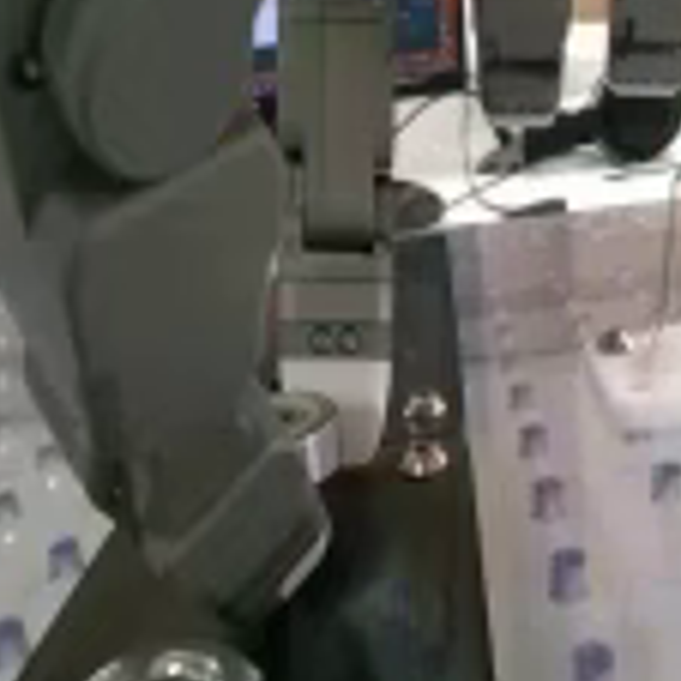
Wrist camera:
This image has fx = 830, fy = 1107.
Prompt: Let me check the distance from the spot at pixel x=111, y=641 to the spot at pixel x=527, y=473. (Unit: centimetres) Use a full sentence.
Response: Measured point to point, the spot at pixel x=111, y=641 and the spot at pixel x=527, y=473 are 8.6cm apart.

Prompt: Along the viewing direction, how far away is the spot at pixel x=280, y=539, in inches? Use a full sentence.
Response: The spot at pixel x=280, y=539 lies at roughly 4.2in from the camera.

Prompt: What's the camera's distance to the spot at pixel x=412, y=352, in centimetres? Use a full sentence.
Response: From the lens, the spot at pixel x=412, y=352 is about 22.4cm away.

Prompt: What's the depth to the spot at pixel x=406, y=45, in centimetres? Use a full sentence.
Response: From the viewpoint of this photo, the spot at pixel x=406, y=45 is 99.7cm away.

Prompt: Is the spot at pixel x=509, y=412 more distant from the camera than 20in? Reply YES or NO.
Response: NO

